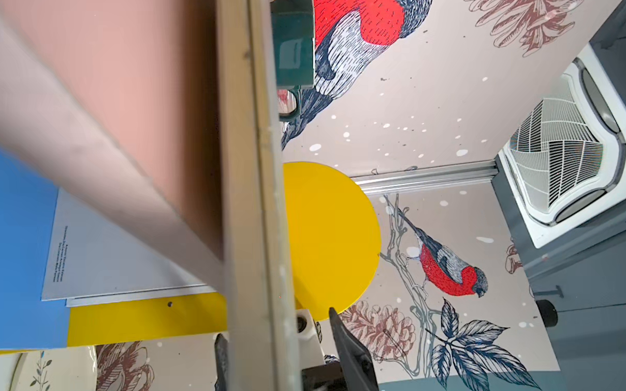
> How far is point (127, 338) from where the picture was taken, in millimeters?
Somewhere near 395mm.
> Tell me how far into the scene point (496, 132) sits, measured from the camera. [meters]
0.811m from the camera.
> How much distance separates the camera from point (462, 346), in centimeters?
Estimated at 74.6cm.
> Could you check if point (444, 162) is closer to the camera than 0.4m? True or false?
False.
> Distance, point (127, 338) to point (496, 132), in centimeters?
Just about 79.9cm.
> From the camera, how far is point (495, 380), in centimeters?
It's roughly 71.9cm from the lens.
